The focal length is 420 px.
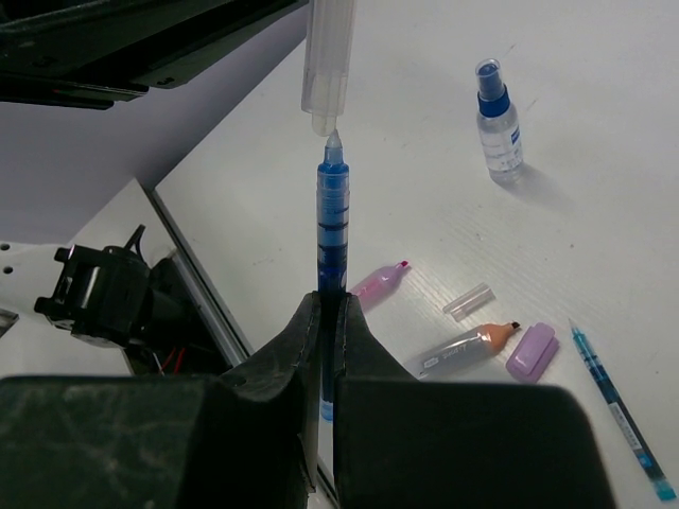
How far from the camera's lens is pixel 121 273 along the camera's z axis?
1.248 feet

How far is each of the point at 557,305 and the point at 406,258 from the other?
0.452 ft

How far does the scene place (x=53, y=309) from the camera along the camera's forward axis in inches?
13.55

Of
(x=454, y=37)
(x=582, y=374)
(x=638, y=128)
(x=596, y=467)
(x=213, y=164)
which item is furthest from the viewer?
(x=213, y=164)

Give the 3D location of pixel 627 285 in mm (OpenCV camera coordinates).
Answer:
(214, 26, 316)

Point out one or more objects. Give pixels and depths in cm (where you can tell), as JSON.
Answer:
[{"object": "clear cap", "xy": [326, 58]}, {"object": "blue pen", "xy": [332, 207], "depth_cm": 12.3}]

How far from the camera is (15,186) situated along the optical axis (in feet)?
1.88

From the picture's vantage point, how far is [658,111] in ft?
1.19

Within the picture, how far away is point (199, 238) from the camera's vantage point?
0.54 meters

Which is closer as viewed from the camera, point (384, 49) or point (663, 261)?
point (663, 261)

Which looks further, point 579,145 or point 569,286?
point 579,145

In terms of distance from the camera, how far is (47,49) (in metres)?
0.09

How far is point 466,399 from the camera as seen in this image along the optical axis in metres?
0.03

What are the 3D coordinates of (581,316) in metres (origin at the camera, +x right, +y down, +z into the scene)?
(0.180, 0.050, 0.320)

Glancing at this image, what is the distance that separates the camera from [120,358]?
0.51 meters

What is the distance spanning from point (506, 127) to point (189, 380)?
34.5 centimetres

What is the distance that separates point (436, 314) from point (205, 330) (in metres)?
0.26

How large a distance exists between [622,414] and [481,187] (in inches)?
8.66
